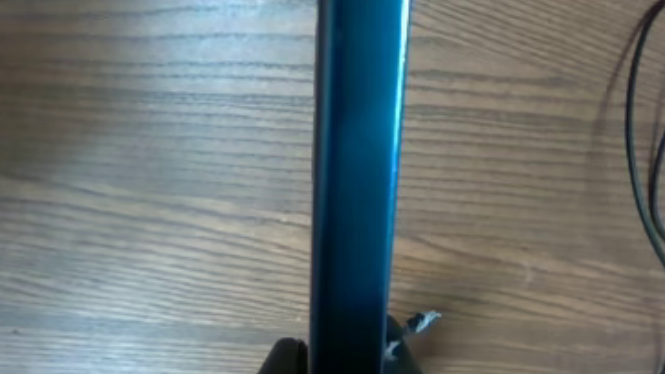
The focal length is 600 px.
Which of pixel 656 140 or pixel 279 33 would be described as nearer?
pixel 279 33

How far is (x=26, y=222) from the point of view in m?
0.288

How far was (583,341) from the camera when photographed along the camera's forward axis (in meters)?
0.470

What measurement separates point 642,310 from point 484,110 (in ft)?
0.787

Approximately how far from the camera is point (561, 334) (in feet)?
1.502

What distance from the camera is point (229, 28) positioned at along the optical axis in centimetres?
30.0

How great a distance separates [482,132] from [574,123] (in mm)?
74

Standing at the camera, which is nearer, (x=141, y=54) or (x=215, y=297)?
(x=141, y=54)

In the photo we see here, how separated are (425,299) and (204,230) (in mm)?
159

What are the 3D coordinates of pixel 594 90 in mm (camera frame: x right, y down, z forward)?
(177, -65, 405)

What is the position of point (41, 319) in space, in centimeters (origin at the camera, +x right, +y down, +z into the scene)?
(-15.0, 6.8, 30.4)

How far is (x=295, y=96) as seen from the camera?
0.324 meters

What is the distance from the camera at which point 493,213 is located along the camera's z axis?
0.400m

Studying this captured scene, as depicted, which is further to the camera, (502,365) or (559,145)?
(502,365)

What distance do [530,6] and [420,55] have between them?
82 millimetres

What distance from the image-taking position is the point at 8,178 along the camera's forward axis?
0.279 metres

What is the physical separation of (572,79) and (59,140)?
31.5 centimetres

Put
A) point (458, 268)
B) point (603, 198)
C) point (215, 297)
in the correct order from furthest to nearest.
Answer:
point (603, 198) → point (458, 268) → point (215, 297)

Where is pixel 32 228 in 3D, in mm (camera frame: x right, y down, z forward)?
(-149, 20, 290)

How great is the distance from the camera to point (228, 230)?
0.331 metres

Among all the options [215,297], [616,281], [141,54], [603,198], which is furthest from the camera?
[616,281]

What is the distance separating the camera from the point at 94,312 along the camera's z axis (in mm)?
314

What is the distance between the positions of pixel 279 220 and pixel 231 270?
3.9 centimetres
